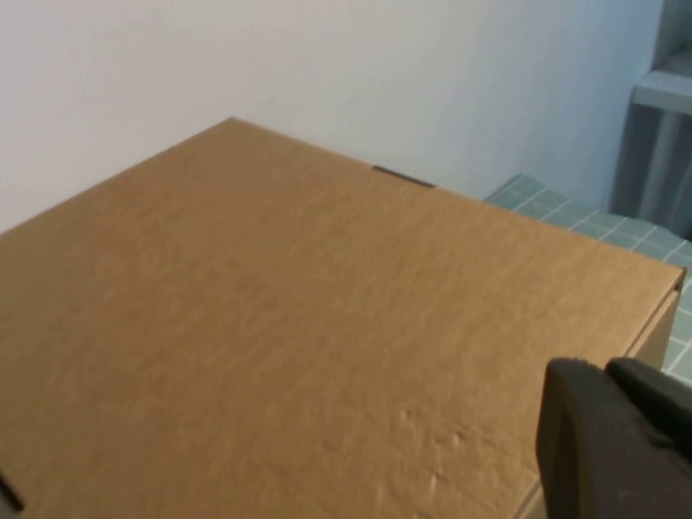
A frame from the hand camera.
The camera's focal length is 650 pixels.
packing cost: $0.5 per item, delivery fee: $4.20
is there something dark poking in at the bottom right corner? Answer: yes, there's a dark object in the bottom right corner.
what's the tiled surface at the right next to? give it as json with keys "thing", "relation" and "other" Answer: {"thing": "tiled surface", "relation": "next to", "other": "pale wall"}
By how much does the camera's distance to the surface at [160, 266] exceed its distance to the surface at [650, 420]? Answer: 27.4 cm
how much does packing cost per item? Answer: packing costs $0.5 per item.
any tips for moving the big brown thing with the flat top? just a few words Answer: grip opposite sides, lift slowly
